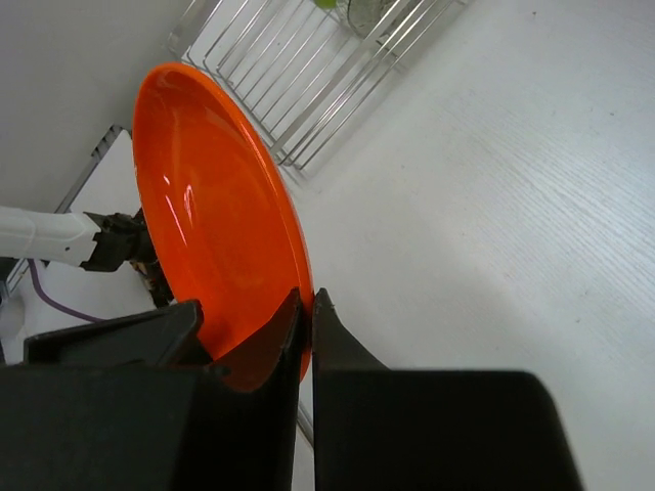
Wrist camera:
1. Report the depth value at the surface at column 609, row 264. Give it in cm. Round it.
~38 cm
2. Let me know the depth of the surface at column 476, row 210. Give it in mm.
~454 mm
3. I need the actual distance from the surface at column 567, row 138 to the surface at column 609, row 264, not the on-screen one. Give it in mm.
~138 mm
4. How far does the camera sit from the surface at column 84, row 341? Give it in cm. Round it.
~20 cm
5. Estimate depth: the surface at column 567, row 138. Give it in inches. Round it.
~16 in
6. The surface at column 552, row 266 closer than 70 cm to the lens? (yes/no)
yes
